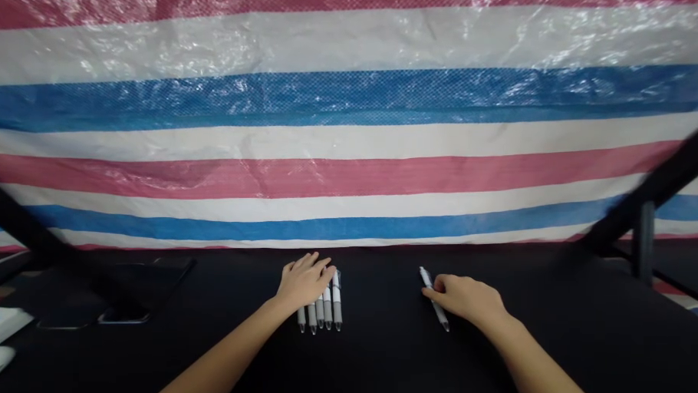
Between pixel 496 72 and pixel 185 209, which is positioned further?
pixel 185 209

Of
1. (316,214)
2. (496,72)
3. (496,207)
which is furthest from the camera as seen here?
(496,207)

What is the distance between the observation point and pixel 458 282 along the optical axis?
35.6 cm

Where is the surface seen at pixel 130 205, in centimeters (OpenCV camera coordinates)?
(-34.6, 1.8, 35.6)

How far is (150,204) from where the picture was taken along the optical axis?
0.353 metres

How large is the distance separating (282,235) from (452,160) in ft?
1.020

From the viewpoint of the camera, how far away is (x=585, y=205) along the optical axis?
0.487 meters

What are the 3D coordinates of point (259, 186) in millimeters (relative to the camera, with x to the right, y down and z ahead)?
(-131, -18, 348)

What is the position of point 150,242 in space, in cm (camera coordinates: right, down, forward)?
(-39.7, 12.2, 44.2)

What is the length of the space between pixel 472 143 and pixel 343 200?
0.645ft

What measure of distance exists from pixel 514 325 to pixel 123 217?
2.038 feet

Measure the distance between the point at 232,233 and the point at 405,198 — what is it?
0.309 m

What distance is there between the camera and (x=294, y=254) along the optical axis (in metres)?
0.507

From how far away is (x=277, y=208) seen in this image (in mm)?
374

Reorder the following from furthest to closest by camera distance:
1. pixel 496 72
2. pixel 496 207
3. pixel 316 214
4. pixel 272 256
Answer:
pixel 272 256
pixel 496 207
pixel 316 214
pixel 496 72

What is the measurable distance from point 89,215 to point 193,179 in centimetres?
26.8

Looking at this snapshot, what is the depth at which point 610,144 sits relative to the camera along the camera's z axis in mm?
379

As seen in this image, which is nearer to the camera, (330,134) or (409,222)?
(330,134)

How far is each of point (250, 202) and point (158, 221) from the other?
0.185 metres

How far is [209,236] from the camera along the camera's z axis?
414 millimetres

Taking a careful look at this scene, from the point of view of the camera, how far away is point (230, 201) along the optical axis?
0.358 meters

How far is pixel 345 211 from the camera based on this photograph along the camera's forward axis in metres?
0.390

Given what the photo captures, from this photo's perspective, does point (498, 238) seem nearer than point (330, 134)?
No
